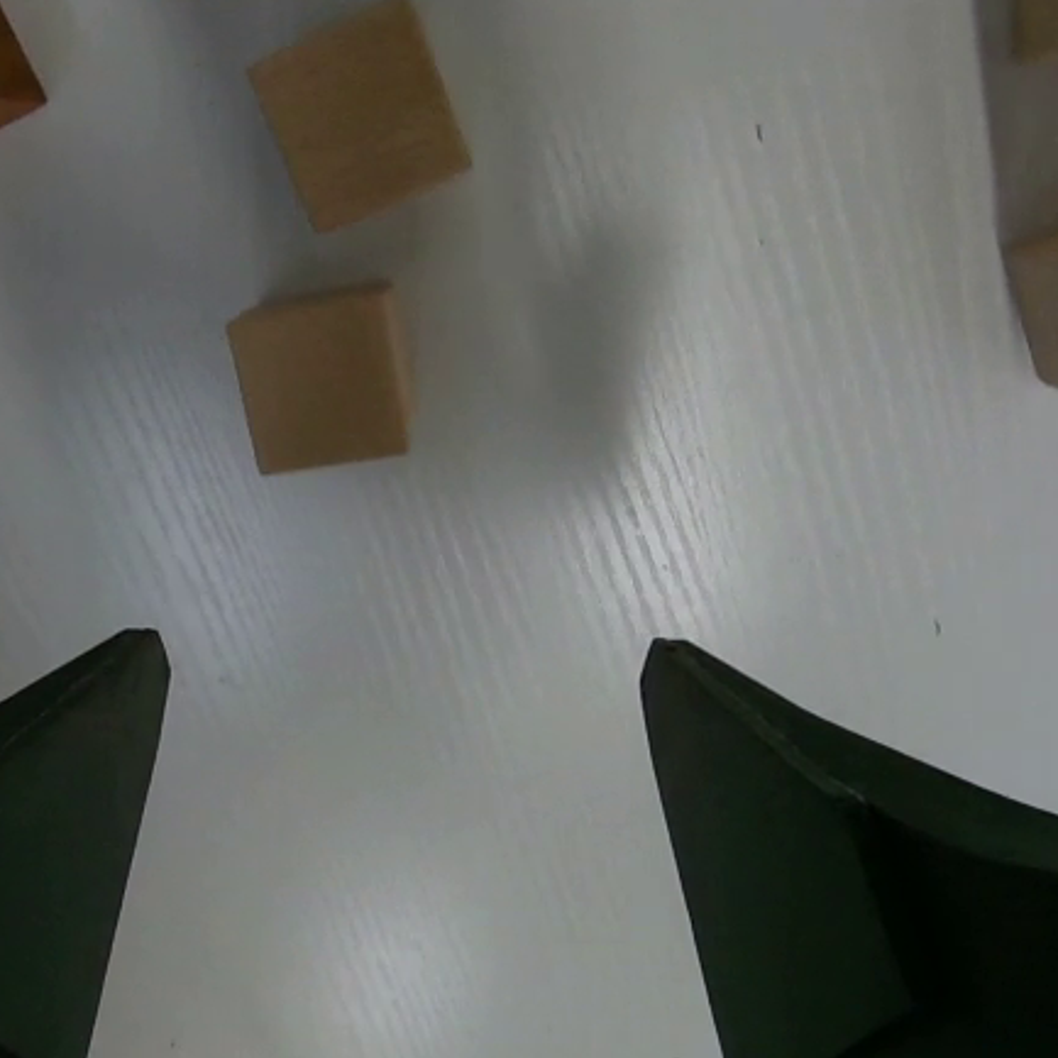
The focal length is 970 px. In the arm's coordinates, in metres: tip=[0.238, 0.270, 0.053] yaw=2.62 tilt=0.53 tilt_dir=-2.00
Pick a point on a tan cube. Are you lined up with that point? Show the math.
Tan cube: pixel (355, 98)
Going straight down, the gripper lands at: (413, 523)
Offset right in the image ≈ -0.008 m
Offset up in the image ≈ 0.084 m
Image right, in the arm's axes = (cos(yaw), sin(yaw)) = (cos(2.62), sin(2.62)) = (-0.867, 0.498)
Image up, in the arm's axes = (-sin(yaw), cos(yaw)) = (-0.498, -0.867)
Move = offset right · image right + offset up · image up = -0.008 · (-0.867, 0.498) + 0.084 · (-0.498, -0.867) = (-0.035, -0.077) m
Target = tip + move = (0.238, 0.270) + (-0.035, -0.077) = (0.203, 0.193) m
Distance to move = √((-0.035)² + (-0.077)²) = 0.085 m
Lined up (within 0.02 m)? 0.085 ≥ 0.02, so no
